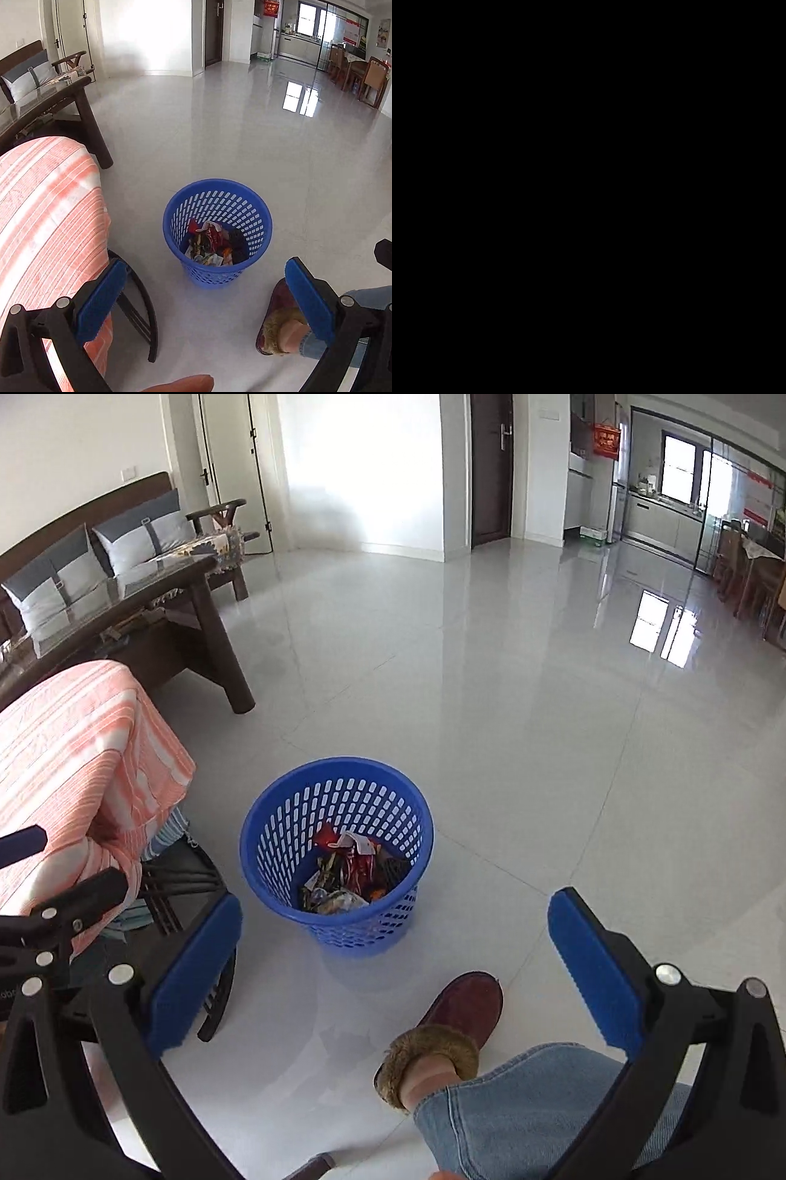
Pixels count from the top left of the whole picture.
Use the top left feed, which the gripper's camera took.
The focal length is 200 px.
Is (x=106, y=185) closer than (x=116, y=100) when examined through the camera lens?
Yes

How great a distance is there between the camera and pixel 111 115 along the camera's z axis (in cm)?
142.4

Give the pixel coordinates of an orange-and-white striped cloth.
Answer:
(23,237)

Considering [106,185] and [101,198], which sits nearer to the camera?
[101,198]

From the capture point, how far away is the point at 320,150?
1058mm

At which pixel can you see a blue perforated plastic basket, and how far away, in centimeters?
(218, 232), 58.2 centimeters

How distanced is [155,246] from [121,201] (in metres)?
0.272

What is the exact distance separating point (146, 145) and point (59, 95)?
59.2cm

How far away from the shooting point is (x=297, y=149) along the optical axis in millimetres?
1053

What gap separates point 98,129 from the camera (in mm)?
820

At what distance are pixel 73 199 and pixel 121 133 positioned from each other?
111.5 cm

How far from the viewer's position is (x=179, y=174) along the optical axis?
910 mm

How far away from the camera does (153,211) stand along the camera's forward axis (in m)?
0.772

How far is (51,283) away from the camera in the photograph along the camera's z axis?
0.140 meters

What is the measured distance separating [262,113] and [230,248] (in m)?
1.195

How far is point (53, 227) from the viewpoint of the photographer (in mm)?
182

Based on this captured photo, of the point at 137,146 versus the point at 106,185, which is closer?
the point at 106,185

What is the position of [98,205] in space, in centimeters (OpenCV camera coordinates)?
(-11.3, 1.0, 20.7)

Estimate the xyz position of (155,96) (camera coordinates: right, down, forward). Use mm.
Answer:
(-379, -912, 1623)
